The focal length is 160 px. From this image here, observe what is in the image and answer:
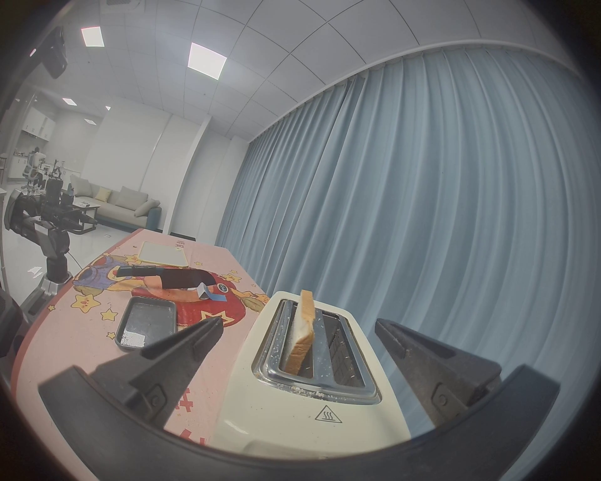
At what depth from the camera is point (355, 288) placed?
2.733 feet

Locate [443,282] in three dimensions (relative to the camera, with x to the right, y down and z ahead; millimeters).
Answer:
(602, 179, 533)

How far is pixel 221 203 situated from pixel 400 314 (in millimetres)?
4076

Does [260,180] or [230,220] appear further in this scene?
[230,220]

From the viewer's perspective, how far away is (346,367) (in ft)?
0.387

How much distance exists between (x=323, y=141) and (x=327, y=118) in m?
0.351

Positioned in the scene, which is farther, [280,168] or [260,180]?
[260,180]

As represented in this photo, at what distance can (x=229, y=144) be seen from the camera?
356.2 cm

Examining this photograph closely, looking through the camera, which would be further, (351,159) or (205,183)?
(205,183)

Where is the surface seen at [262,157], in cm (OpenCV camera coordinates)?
(-65.9, -144.5, 260.6)

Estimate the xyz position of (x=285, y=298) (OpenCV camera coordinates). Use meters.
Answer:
(-0.021, 0.086, 0.233)

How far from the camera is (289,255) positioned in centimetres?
129.0

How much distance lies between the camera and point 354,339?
0.176 meters

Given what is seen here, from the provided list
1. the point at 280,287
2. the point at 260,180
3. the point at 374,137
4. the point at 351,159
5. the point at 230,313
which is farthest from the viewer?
the point at 260,180

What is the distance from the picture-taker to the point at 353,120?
1.108m

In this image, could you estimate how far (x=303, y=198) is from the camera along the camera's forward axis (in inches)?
53.29

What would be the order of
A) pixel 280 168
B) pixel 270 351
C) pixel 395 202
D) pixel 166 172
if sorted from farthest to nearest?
pixel 166 172 → pixel 280 168 → pixel 395 202 → pixel 270 351

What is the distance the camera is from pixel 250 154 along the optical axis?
3.294 m

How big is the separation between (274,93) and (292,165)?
141.9 cm

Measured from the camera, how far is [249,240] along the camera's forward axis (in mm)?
2092

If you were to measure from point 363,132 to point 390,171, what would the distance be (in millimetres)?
489

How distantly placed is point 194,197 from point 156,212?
976 mm

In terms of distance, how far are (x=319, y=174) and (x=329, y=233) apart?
1.645 feet
